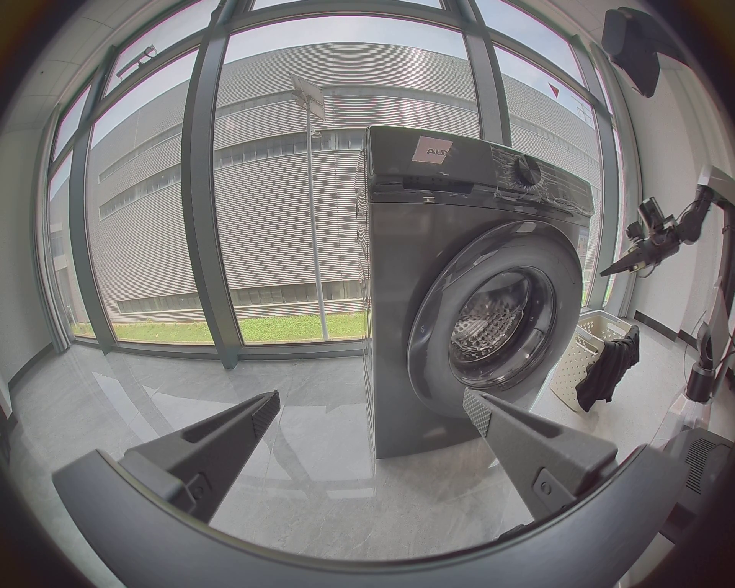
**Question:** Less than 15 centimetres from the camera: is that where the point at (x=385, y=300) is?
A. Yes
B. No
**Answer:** B. No

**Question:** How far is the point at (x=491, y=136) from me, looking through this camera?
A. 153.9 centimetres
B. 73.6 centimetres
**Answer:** B. 73.6 centimetres

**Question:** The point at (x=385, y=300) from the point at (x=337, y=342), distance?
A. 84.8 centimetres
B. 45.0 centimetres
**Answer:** A. 84.8 centimetres

